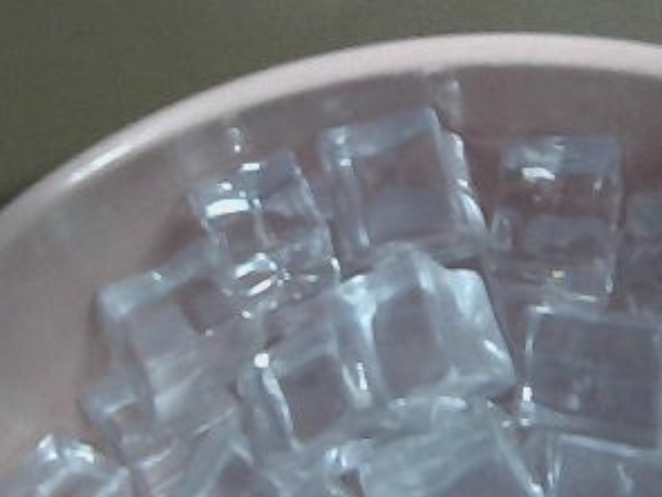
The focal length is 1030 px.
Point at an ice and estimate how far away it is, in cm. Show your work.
Position in the image: (396, 171)
Edges: (333, 203), (467, 178)
Span in pixels = √((467 - 333)² + (203 - 178)²) = 136 px
Real span ≈ 2.3 cm
Distance from the camera = focal length × real span / span in pixels = 1030 × 2.3 / 136 = 17.4 cm
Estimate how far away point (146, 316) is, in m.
0.181
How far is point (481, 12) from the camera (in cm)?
21.6
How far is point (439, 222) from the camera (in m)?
0.171
